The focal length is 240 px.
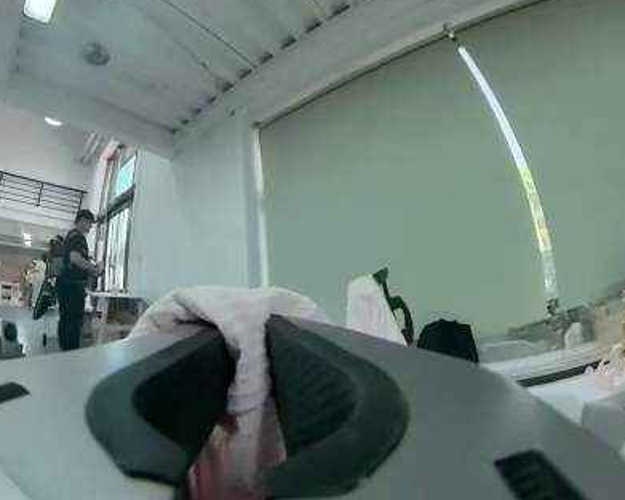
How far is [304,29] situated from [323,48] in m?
0.246

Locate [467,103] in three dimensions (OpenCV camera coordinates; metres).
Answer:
(1.000, -0.825, 1.243)

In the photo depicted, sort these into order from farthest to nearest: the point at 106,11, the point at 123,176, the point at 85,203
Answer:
the point at 85,203, the point at 123,176, the point at 106,11

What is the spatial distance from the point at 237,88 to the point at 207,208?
3.883ft

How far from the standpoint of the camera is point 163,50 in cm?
124.7

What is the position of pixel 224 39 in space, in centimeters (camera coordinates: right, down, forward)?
(-60.5, -160.8, 131.6)

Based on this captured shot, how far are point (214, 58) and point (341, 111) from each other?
1.158 meters

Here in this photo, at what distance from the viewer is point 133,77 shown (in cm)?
140.2

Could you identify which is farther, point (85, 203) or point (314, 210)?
point (85, 203)

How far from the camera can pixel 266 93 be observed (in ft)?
5.738

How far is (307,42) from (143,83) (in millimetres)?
1570

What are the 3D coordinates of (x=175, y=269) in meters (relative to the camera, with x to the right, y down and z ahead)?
(-1.404, 0.250, 2.275)

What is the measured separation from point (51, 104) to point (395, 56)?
3078 millimetres

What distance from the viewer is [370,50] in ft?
4.571

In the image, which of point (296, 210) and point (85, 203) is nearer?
point (296, 210)

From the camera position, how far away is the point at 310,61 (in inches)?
59.33

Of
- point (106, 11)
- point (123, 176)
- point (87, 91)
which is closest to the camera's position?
point (106, 11)

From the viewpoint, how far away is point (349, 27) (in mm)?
1302

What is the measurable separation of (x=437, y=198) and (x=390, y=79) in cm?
90.9

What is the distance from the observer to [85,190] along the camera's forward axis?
5270 mm

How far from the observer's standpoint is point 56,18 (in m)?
0.567

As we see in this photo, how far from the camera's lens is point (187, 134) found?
2241 mm

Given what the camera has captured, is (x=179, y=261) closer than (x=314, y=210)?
No
